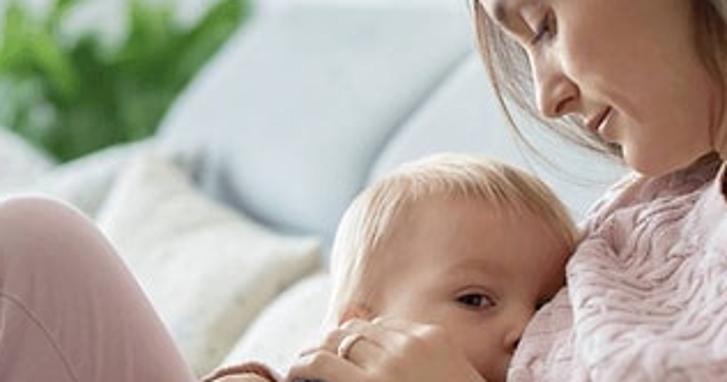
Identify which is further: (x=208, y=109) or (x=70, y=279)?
(x=208, y=109)

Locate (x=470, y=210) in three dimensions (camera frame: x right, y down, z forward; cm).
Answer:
(9, 2, 164)

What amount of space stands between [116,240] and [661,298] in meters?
1.28

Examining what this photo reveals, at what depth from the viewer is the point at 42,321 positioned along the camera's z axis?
1.54 meters

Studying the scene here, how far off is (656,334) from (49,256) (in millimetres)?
471

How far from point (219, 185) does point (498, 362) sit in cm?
128

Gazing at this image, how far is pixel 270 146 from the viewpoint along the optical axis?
2.73 meters

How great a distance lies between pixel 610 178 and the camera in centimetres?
189

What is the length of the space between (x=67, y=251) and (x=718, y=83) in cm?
51

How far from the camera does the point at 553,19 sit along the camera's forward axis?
1.43m

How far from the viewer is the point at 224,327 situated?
7.80ft

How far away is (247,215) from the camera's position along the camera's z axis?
2.77 meters

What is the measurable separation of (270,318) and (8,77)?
1646 millimetres

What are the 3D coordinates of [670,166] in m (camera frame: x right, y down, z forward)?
(0.22, -0.02, 1.45)

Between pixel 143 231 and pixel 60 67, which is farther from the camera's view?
pixel 60 67

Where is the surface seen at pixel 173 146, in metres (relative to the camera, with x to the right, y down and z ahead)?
(-0.27, -0.06, 2.91)

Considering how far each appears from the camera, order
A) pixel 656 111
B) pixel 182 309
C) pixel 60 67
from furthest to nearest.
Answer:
pixel 60 67, pixel 182 309, pixel 656 111

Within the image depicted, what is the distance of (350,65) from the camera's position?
8.96 feet

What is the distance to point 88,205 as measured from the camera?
281cm

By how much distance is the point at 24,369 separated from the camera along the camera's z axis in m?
1.54

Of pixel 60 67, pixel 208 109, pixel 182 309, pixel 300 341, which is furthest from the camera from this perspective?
pixel 60 67

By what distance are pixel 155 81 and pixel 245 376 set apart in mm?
2216

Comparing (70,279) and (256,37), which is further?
(256,37)
